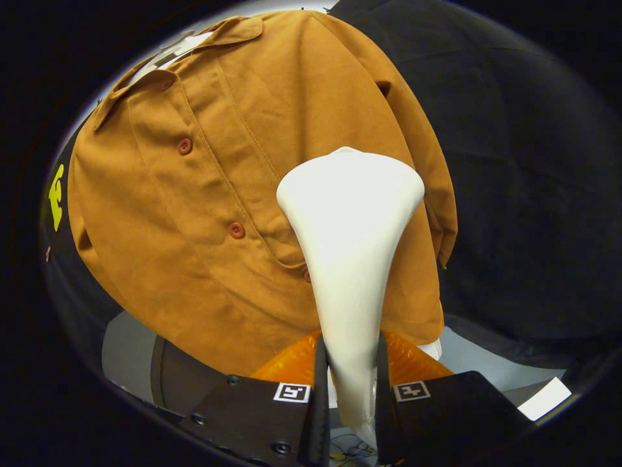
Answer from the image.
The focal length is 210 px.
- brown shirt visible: Yes.
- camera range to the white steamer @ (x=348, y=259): 11.4 cm.
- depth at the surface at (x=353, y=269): 11.3 cm.
